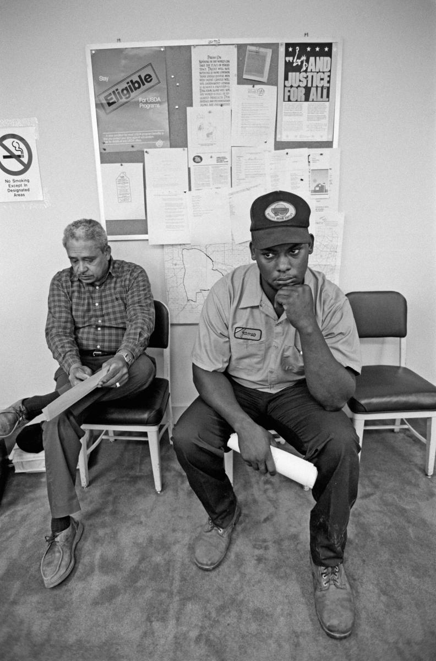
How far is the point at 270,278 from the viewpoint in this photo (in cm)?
135

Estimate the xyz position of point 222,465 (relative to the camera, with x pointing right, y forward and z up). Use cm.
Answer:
(2, 140, -52)

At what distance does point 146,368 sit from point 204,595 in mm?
932

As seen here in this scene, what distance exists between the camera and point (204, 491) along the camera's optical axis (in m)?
1.39

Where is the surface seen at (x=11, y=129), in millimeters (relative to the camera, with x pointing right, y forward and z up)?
(-1173, 2066, 1139)

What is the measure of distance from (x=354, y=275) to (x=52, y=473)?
6.38 ft

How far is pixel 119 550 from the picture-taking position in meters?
1.47

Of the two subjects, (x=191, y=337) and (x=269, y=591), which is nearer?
(x=269, y=591)

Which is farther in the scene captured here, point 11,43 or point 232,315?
point 11,43

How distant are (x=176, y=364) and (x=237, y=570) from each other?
131 cm

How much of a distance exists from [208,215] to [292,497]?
62.7 inches

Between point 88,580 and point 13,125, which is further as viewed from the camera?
point 13,125

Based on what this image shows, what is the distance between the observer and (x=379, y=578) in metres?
1.32

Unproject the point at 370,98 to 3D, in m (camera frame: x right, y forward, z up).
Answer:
(0.85, 2.03, 1.29)

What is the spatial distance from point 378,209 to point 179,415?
1804 millimetres

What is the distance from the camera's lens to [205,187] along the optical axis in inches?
83.5

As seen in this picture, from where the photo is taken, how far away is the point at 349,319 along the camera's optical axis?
1420 millimetres

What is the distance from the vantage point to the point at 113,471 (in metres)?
1.97

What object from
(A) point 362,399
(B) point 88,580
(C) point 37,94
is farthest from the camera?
(C) point 37,94

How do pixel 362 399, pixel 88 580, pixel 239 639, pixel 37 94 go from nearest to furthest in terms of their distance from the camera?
pixel 239 639
pixel 88 580
pixel 362 399
pixel 37 94

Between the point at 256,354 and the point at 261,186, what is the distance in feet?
3.69

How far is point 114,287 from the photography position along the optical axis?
1.89 meters

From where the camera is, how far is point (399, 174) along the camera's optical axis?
2125 mm
